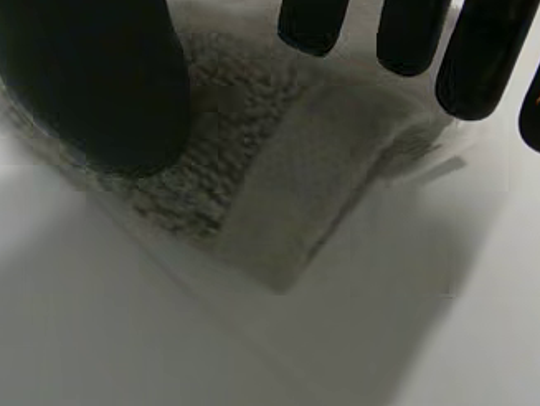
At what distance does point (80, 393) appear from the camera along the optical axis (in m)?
0.12

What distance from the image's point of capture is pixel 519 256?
0.20 metres

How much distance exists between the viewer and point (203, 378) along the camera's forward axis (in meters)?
0.13

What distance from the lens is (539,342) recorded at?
18.0 cm

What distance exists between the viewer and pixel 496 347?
0.17 meters

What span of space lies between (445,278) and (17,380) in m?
0.11

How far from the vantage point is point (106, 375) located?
12.5cm

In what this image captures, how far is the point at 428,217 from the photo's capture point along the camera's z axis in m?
0.19

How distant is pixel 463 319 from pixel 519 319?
0.073 feet

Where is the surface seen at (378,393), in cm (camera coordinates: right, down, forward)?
(2.5, 4.3, 14.8)

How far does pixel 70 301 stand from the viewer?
12.9 centimetres

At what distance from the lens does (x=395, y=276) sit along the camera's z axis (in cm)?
17.0

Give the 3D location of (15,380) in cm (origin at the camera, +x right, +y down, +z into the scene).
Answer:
(-4.3, 3.0, 11.8)

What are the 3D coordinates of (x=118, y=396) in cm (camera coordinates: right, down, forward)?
(-2.7, 3.5, 12.4)

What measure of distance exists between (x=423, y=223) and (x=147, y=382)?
0.09m
